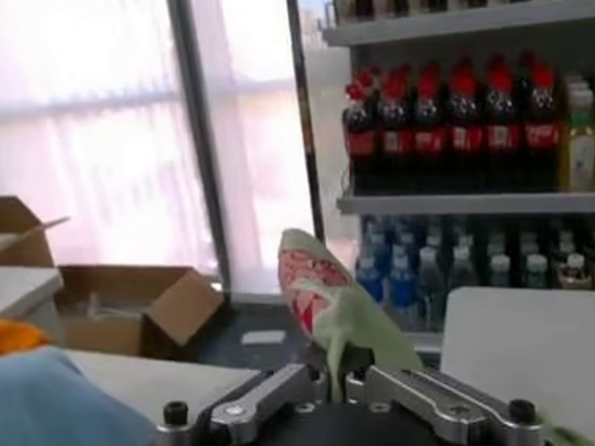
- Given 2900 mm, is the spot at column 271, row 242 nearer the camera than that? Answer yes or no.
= Yes
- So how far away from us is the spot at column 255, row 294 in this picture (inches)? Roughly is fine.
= 84
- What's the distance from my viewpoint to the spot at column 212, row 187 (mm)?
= 1992
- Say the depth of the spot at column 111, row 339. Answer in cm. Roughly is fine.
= 179
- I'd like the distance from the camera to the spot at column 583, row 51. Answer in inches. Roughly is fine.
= 47
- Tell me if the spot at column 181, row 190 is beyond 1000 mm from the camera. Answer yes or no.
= Yes
